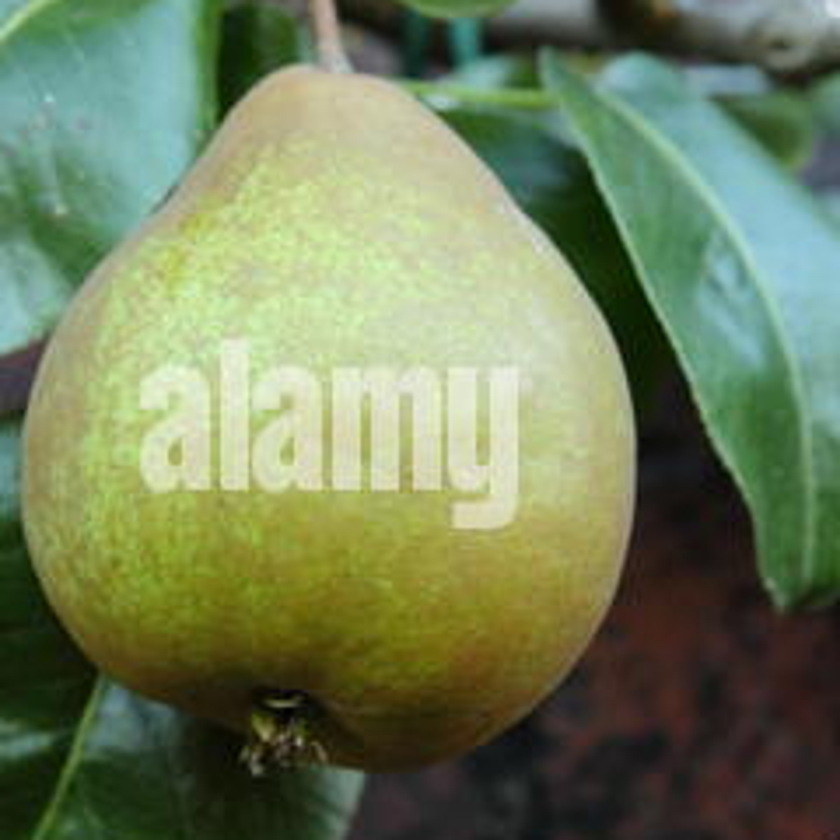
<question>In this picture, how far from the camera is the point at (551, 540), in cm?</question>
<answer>32.6</answer>
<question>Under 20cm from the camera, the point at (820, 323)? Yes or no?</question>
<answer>no</answer>
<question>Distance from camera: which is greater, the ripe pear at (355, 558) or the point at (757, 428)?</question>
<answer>point at (757, 428)</answer>
